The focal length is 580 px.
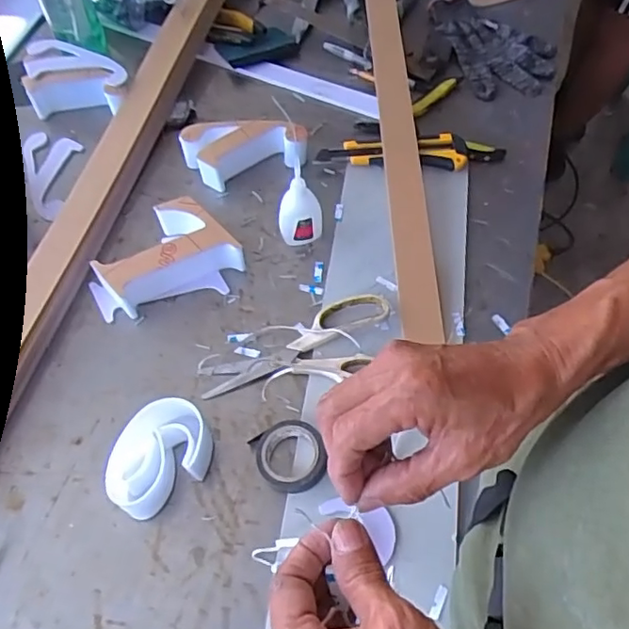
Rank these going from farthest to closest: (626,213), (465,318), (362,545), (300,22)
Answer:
1. (626,213)
2. (300,22)
3. (465,318)
4. (362,545)

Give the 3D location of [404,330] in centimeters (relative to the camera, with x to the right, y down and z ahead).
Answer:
(8.7, 1.5, 55.8)

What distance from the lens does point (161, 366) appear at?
1.791 feet

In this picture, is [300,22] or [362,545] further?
[300,22]

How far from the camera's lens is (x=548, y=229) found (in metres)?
1.519

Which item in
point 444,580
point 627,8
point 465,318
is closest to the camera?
point 444,580

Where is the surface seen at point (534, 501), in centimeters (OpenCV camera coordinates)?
(11.6, 9.9, 30.5)

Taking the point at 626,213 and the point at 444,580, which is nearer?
the point at 444,580

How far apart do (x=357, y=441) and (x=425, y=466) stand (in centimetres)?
3.9

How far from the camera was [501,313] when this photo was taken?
572mm

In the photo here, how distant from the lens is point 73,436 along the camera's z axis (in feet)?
1.684

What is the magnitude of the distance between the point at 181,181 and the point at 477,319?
0.363 metres

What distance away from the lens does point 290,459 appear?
0.496 metres

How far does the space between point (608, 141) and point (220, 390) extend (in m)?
1.550

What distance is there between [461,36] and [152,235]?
1.603ft

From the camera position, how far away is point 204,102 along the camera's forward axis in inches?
28.52

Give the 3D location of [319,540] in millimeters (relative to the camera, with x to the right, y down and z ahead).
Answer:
(3, 119, 305)

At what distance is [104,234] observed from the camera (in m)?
0.618

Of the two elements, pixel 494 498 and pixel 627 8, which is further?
pixel 627 8

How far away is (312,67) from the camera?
749 millimetres

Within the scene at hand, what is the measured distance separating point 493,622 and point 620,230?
1429 mm

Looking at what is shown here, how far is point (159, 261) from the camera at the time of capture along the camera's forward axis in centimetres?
54.9

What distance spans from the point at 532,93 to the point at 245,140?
0.371m
